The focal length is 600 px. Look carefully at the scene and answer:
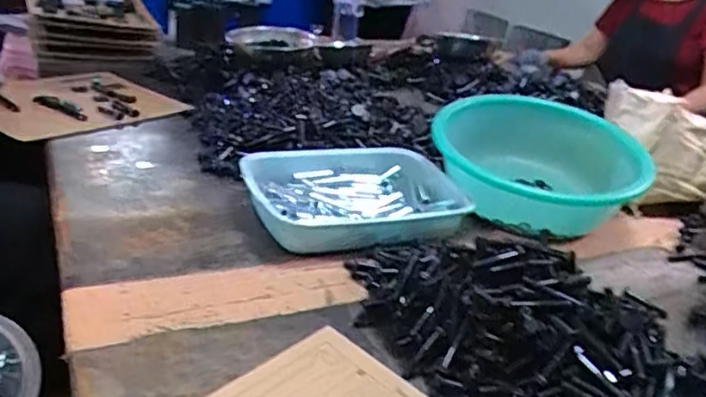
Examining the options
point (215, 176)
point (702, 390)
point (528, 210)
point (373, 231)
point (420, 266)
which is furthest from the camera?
point (215, 176)

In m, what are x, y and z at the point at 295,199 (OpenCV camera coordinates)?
(-0.083, 0.002, 0.876)

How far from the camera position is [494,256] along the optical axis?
65.1 centimetres

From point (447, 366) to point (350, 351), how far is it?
0.10 meters

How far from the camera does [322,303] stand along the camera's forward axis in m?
0.74

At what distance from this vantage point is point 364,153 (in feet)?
3.39

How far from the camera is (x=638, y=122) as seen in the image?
3.725 ft

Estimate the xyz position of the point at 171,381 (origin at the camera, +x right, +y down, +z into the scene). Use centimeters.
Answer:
(-17.4, 17.6, 58.0)

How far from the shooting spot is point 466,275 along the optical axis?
65.6 centimetres

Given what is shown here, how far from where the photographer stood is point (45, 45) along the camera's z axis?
1.81 m

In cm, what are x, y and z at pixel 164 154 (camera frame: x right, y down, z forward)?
(-35.1, -8.3, 112.7)

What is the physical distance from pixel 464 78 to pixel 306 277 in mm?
1142

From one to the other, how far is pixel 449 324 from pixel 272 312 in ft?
0.68

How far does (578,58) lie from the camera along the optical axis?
2.29 metres

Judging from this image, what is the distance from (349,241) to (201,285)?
211mm

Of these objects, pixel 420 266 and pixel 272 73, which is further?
pixel 272 73

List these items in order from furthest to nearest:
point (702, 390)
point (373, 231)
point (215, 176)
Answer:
point (215, 176) > point (373, 231) > point (702, 390)

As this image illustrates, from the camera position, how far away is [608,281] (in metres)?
0.88

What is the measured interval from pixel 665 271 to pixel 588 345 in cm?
43.7

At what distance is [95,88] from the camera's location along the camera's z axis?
1441mm

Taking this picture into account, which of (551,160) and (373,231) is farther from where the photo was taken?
(551,160)

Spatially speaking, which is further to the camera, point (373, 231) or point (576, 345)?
point (373, 231)

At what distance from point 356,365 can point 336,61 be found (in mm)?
1222
